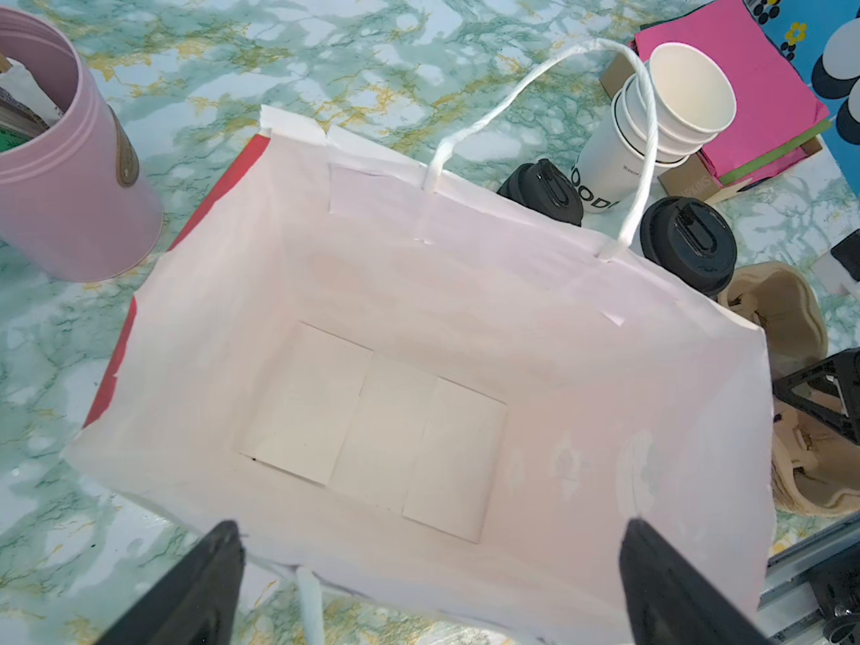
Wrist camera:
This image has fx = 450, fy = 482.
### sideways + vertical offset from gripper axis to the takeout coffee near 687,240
right: 22.0 cm and down: 5.0 cm

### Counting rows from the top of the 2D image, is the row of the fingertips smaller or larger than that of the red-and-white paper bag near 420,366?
larger

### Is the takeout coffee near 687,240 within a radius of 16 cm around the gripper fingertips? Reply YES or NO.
NO

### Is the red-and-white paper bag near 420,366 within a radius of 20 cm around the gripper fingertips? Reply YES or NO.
NO

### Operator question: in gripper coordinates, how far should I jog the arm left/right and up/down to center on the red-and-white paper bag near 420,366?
left: 0.3 cm and down: 15.2 cm

